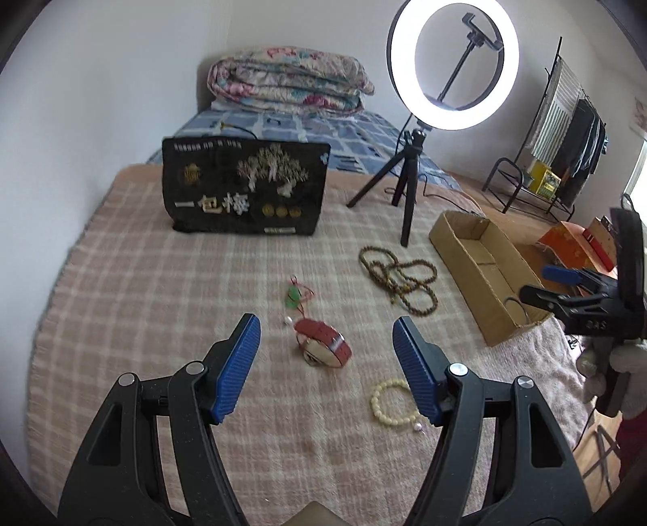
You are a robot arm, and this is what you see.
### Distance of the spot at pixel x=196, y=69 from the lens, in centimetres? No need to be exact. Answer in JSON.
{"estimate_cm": 71}

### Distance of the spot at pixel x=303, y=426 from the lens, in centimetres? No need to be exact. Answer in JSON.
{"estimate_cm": 20}

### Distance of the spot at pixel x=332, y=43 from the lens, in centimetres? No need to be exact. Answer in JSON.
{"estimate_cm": 111}

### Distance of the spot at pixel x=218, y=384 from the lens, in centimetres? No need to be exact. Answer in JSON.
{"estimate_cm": 6}

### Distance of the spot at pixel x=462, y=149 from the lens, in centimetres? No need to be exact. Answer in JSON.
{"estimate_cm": 175}

